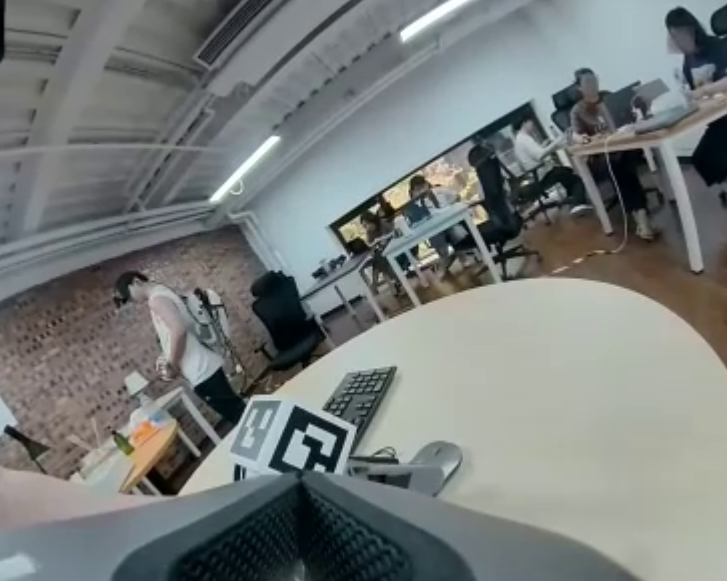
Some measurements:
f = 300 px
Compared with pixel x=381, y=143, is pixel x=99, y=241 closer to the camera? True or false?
True
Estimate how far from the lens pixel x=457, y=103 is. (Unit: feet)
13.1 ft, roughly.
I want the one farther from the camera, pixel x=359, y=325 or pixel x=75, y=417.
My answer is pixel x=359, y=325.
